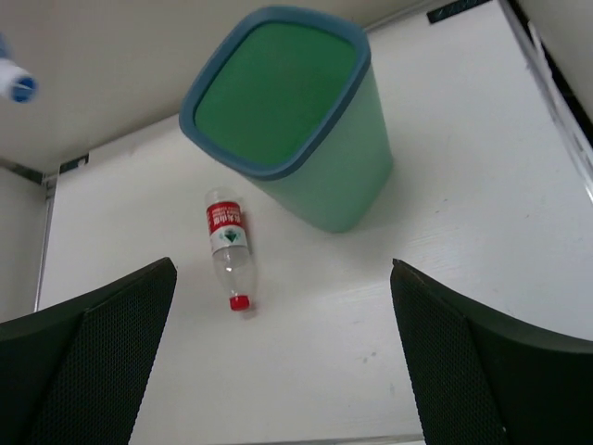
(1) Report the depth value at the bottle at (232, 255).
A. 616 mm
B. 298 mm
C. 2623 mm
D. 1271 mm
Solution: A
(2) Along its longest axis, how long is the teal bin?
A. 86 mm
B. 307 mm
C. 162 mm
D. 583 mm
Solution: B
(3) Edge to edge, how wide is the bottle at (232, 255)?
A. 62 mm
B. 19 mm
C. 34 mm
Solution: A
(4) Am I right that the teal bin is wider than 370 mm?
A. Yes
B. No
Solution: B
